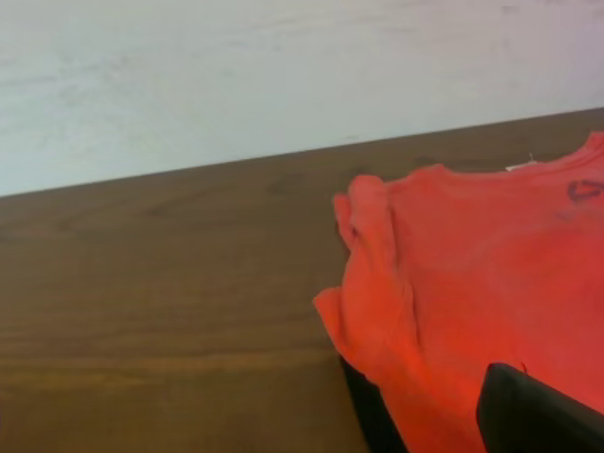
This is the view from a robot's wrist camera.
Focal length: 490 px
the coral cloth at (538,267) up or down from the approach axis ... down
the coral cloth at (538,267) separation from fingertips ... 12.6 inches
